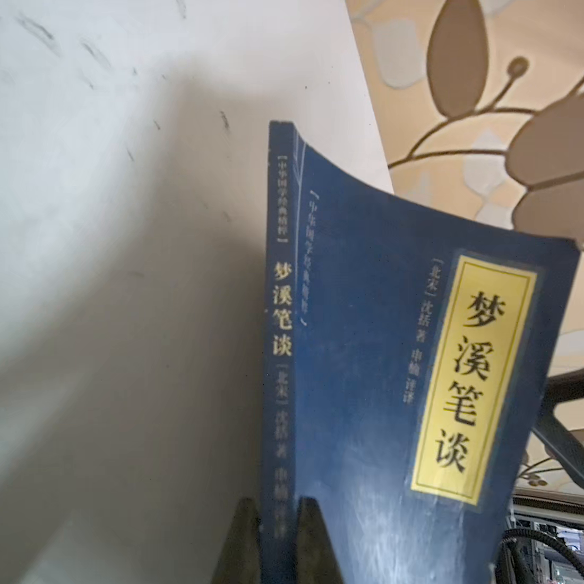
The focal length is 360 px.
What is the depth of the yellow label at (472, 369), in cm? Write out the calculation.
Real size: about 9.4 cm
Opposite edges: (441, 495), (498, 264)
Size in pixels = sqrt((498 - 441)^2 + (495 - 264)^2) = 238 px
Depth = focal length * real size / size in pixels = 360 * 9.4 / 238 = 14.2 cm
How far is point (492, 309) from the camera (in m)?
0.15
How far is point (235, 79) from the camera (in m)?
0.17
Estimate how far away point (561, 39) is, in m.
0.32
